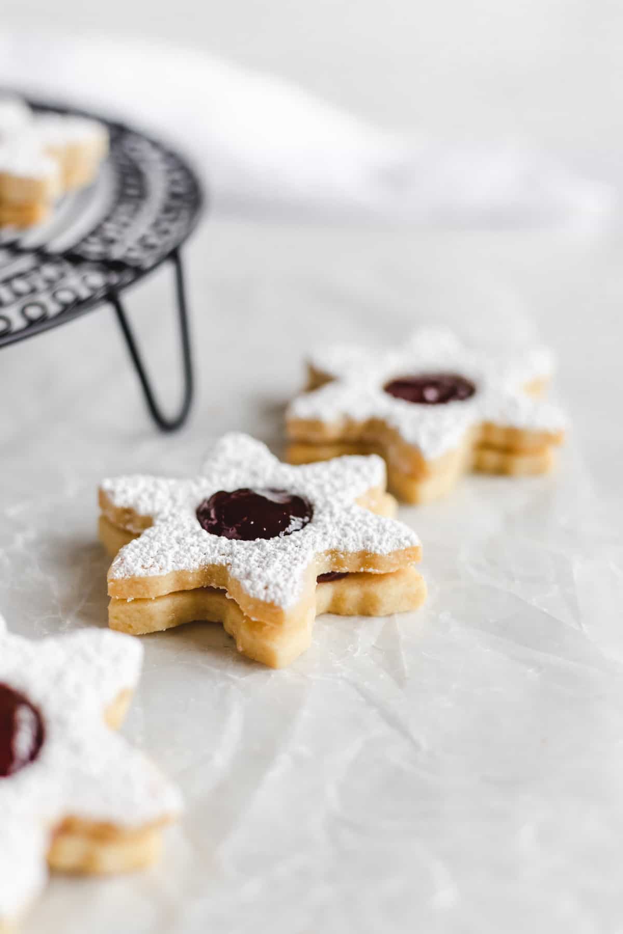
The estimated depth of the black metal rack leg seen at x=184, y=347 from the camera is 40.1 centimeters.
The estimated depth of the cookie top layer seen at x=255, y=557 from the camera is 31.7 centimeters.
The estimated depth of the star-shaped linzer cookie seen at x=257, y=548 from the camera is 32.0 centimeters.
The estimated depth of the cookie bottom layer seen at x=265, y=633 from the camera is 31.0 centimeters.
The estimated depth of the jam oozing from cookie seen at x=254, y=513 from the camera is 33.2 centimeters.
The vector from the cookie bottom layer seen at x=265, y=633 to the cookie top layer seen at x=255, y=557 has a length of 1.6 centimeters.
